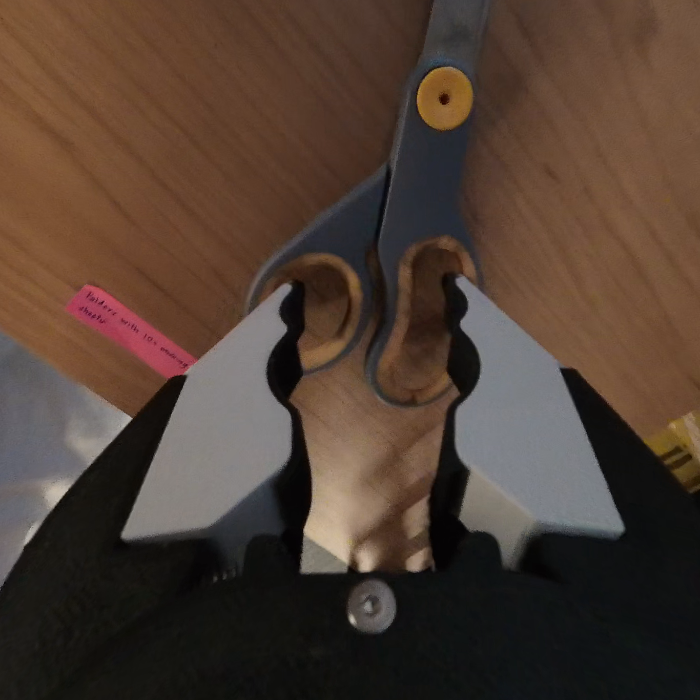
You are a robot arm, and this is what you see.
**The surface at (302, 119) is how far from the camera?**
About 13.1 centimetres

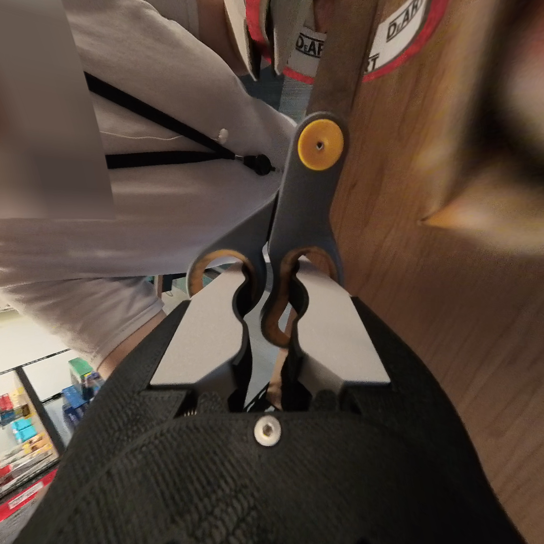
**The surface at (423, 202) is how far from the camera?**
About 22.0 centimetres

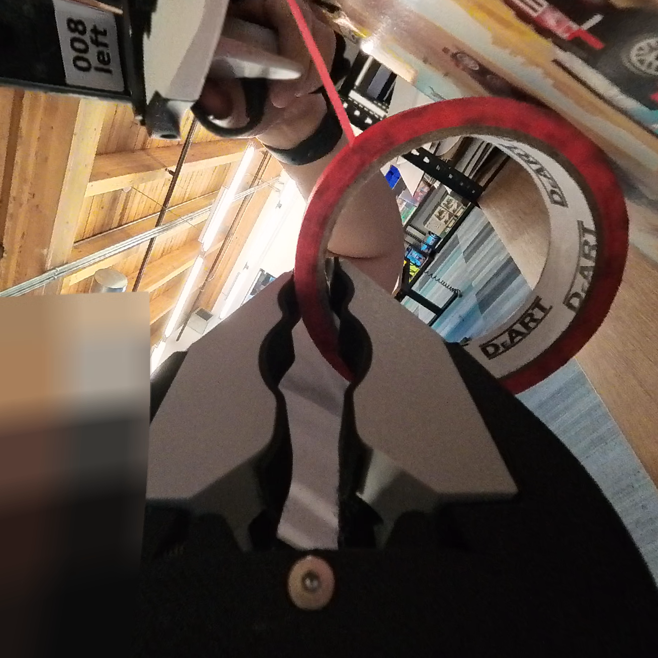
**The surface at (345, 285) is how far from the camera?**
About 12.0 centimetres

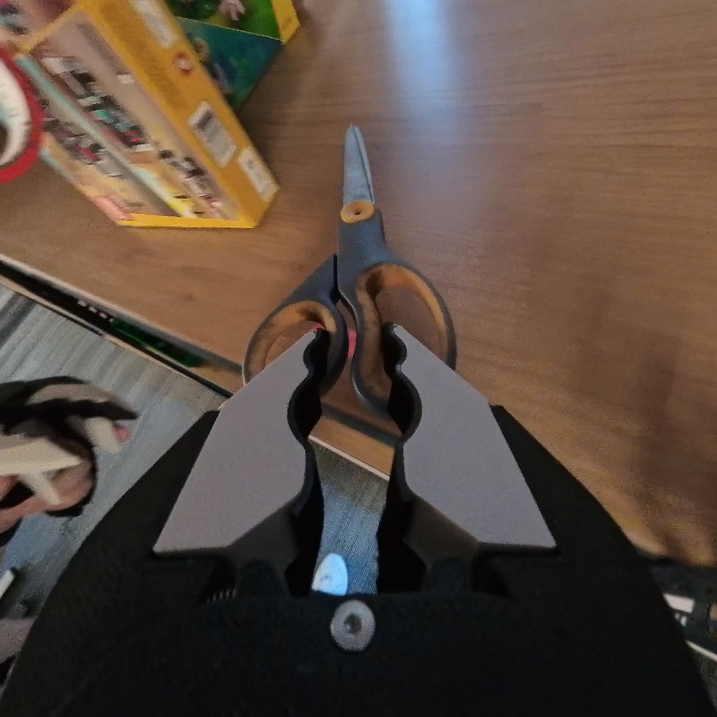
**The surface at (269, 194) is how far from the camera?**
About 30.7 centimetres

